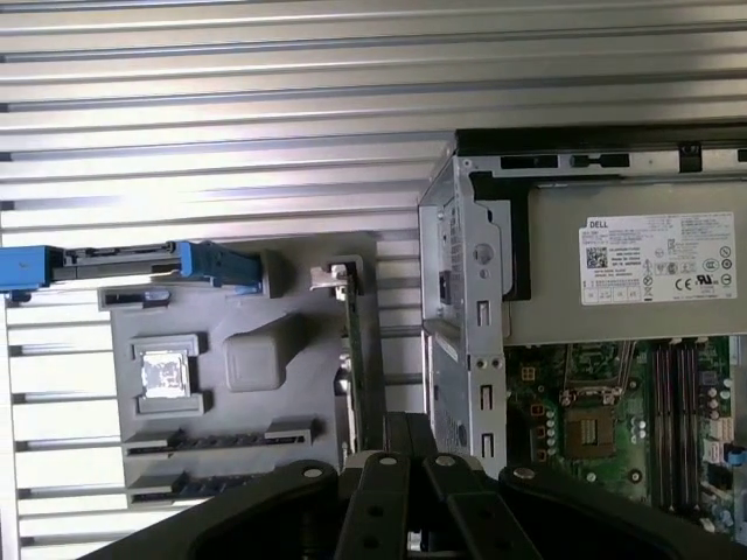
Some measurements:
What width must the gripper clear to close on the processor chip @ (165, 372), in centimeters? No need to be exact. 4 centimeters
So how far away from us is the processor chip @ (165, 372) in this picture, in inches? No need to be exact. 14 inches
